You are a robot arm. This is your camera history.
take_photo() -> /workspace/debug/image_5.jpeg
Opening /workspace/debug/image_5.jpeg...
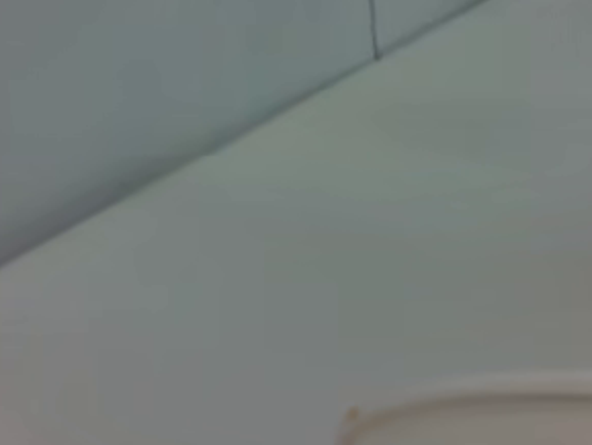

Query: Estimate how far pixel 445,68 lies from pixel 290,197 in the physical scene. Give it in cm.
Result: 14.8 cm
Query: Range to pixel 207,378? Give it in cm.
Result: 37.6 cm
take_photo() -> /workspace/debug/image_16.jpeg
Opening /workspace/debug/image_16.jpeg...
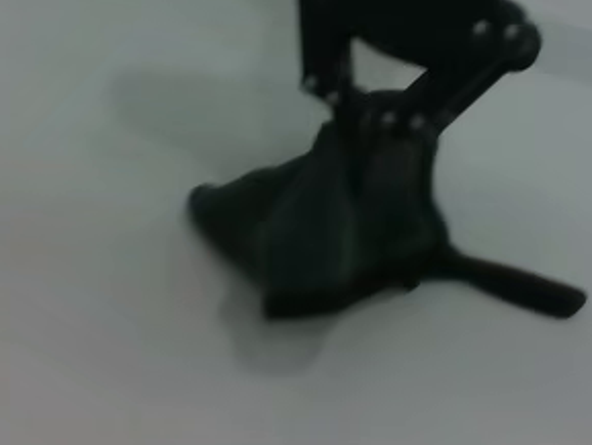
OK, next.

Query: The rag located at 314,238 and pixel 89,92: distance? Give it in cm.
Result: 15.5 cm
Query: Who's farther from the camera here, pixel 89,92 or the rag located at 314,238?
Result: pixel 89,92
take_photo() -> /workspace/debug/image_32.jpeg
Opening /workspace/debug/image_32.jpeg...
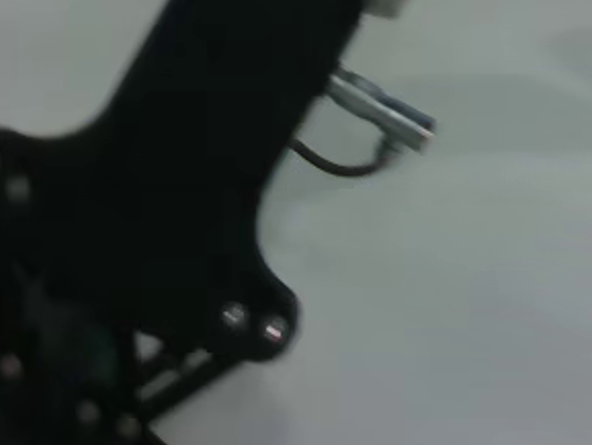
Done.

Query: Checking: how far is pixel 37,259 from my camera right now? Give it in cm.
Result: 29.0 cm
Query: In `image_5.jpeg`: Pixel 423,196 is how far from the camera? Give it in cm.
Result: 47.1 cm
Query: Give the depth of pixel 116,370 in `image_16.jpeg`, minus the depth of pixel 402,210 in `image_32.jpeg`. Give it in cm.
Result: -8.9 cm
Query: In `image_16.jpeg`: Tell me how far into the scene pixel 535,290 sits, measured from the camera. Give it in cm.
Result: 45.5 cm
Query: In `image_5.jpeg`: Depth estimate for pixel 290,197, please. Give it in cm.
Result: 48.4 cm
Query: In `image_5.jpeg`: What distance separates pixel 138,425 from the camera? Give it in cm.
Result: 35.8 cm
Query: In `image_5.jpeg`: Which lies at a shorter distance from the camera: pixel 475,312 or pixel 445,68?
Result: pixel 475,312
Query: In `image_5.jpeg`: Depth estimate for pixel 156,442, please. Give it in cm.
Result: 35.0 cm
